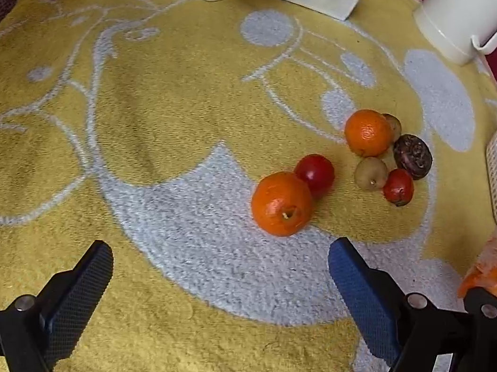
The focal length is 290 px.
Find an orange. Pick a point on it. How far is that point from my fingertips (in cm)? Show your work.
Where the fingertips would meet: at (219, 237), depth: about 13.1 cm
Orange: at (282, 200), depth: about 16.3 cm
Ahead = object depth - fingertip depth = 16.3 - 13.1 = 3.2 cm
Right of the fingertips: about 3.6 cm
Down from the fingertips: about -1.3 cm
Distance = sqrt(ahead^2 + right^2 + down^2) = sqrt(3.2^2 + 3.6^2 + (-1.3)^2) = 5.0 cm
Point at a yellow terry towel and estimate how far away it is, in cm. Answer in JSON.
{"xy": [117, 113], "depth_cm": 20.1}
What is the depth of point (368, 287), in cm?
7.8
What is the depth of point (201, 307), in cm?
16.2
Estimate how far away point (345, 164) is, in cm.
21.7
